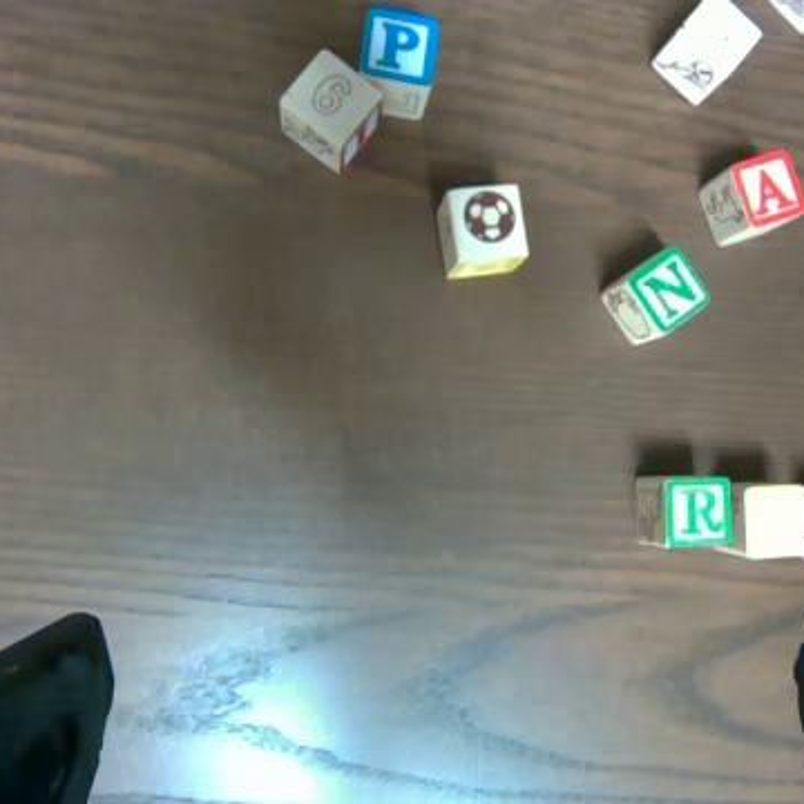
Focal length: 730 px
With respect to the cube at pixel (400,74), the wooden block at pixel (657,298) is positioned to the right in the frame.
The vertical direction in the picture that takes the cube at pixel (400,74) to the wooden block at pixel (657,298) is down.
